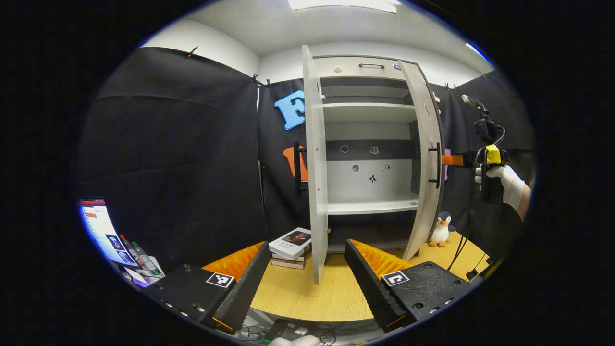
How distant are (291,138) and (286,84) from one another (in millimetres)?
522

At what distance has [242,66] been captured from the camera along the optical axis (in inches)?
44.37

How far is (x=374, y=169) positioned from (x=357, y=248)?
697 mm

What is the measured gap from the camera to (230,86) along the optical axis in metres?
0.725

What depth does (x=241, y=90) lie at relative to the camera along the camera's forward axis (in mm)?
818

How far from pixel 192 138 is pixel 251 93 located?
0.582 meters

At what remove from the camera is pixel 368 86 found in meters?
0.559

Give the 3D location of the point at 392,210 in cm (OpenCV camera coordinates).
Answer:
(31.3, 15.1, 49.2)

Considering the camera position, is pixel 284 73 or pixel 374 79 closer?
pixel 374 79

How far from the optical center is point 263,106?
1036 millimetres

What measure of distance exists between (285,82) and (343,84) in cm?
68.1

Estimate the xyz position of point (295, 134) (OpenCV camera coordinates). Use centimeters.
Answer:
(-8.5, -32.7, 105.8)

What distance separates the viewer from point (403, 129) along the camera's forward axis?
2.262ft

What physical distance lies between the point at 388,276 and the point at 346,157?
2.408 feet

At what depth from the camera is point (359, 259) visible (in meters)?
0.104

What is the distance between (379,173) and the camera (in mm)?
742

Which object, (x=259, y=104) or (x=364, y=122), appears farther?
(x=259, y=104)

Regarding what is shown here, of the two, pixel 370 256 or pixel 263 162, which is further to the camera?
pixel 263 162

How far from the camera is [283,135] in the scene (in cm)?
106.5

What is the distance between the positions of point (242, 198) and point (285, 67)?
158.2cm

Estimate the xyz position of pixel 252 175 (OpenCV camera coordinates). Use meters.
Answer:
(-0.378, 0.003, 1.007)

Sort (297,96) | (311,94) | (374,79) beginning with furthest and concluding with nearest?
(297,96) → (374,79) → (311,94)

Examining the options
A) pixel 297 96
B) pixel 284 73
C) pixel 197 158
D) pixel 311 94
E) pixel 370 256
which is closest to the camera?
pixel 370 256
